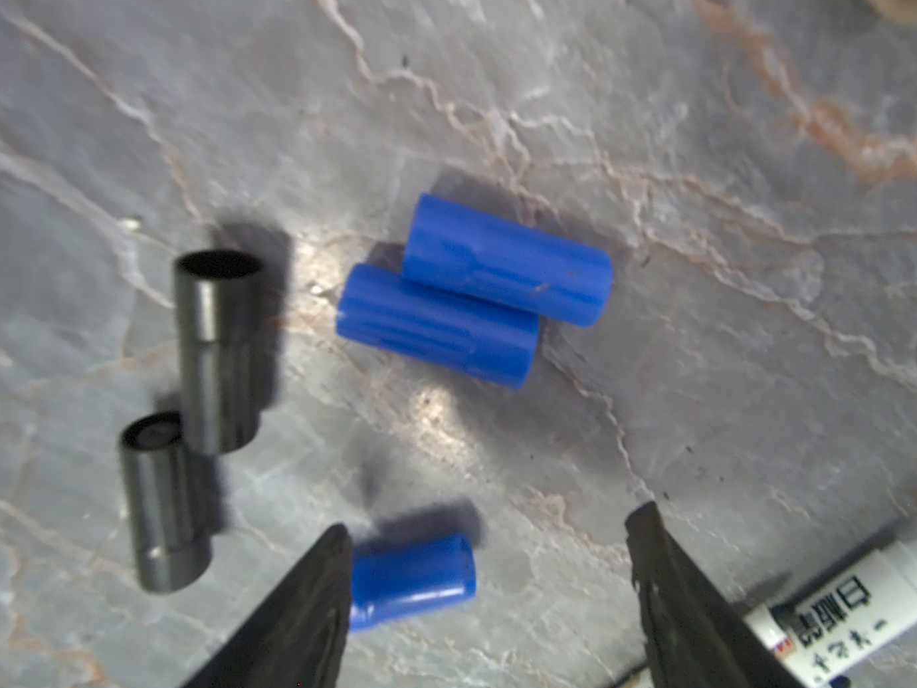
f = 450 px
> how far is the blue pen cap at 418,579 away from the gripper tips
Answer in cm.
2.0 cm
